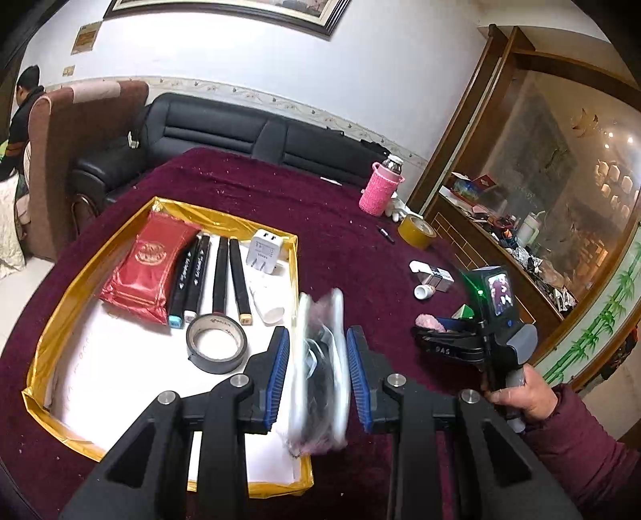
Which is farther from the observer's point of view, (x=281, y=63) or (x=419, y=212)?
(x=419, y=212)

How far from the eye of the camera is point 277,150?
4.602 feet

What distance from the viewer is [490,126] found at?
3.985ft

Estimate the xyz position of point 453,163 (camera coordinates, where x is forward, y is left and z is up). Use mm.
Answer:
(1458, -953, 755)

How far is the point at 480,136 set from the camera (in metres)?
1.271

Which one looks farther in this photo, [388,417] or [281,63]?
[281,63]

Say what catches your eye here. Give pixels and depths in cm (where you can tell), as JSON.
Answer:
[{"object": "white charger plug", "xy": [265, 248], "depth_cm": 30.7}, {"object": "red packet", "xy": [146, 265], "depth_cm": 21.4}, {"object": "gold tray", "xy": [43, 348]}, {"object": "clear plastic bag", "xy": [320, 372]}]

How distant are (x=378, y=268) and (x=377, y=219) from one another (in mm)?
276

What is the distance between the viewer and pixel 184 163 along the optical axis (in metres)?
0.506

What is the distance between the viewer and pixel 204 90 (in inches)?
49.08

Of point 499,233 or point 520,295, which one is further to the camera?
point 499,233

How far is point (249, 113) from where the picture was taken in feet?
4.237

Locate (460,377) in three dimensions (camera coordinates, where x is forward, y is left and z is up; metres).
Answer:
(0.311, -0.218, -0.170)

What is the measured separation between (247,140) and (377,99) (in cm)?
102.8

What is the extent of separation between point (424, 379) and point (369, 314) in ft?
0.410

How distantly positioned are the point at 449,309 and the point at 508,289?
23.3cm

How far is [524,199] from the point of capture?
106.0 centimetres

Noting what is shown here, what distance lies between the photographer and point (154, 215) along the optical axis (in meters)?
0.272
